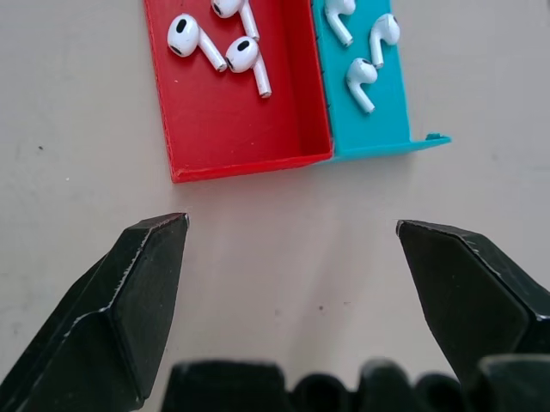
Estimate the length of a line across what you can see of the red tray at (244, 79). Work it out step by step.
Physical size: about 7.7 cm
Edges: (159, 92), (320, 68)
Size in the image = sqrt((320 - 159)^2 + (92 - 68)^2) = 163 px
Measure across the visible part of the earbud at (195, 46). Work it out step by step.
Physical size: about 1.6 cm
Edges: (182, 57), (208, 37)
Size in the image = sqrt((208 - 182)^2 + (57 - 37)^2) = 33 px
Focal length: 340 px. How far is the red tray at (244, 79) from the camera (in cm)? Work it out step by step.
Depth = focal length * physical size / size in the image = 340 * 7.7 / 163 = 16.1 cm
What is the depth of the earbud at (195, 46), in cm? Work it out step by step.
Depth = focal length * physical size / size in the image = 340 * 1.6 / 33 = 16.5 cm
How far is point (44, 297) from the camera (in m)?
0.144
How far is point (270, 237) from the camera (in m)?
0.176
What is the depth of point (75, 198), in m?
0.149
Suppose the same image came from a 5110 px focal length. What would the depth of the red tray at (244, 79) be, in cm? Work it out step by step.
Depth = focal length * physical size / size in the image = 5110 * 7.7 / 163 = 241.4 cm
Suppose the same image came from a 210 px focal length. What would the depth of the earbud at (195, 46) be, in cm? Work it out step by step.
Depth = focal length * physical size / size in the image = 210 * 1.6 / 33 = 10.2 cm
